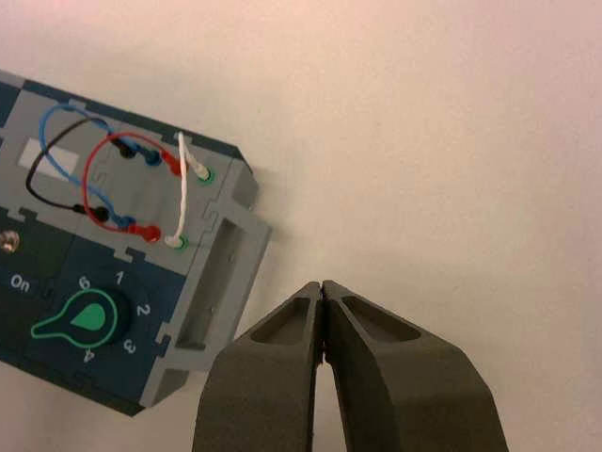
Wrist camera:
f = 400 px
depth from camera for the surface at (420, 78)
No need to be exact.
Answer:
Approximately 32 centimeters.
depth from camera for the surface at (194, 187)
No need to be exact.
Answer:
Approximately 24 centimeters.
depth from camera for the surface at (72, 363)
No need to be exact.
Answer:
Approximately 23 centimeters.
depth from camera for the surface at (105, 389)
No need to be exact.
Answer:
Approximately 23 centimeters.
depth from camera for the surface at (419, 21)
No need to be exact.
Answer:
Approximately 33 centimeters.
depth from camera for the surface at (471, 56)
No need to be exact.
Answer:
Approximately 32 centimeters.
